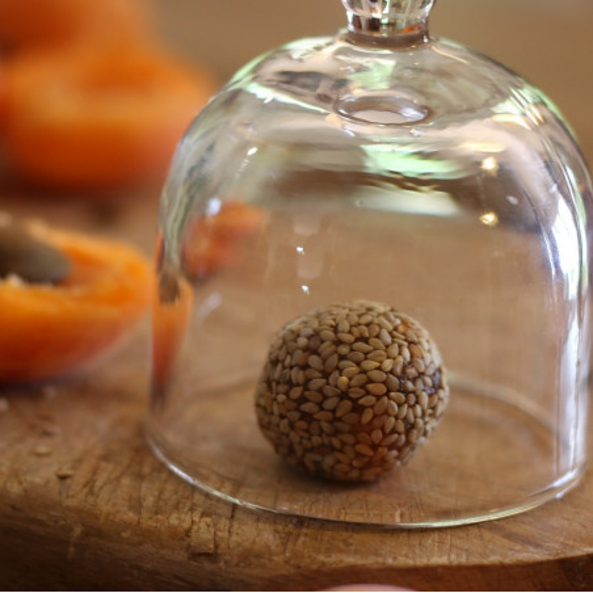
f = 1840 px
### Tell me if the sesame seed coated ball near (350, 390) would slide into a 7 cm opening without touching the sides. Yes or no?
yes

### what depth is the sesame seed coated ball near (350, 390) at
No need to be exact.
26 cm

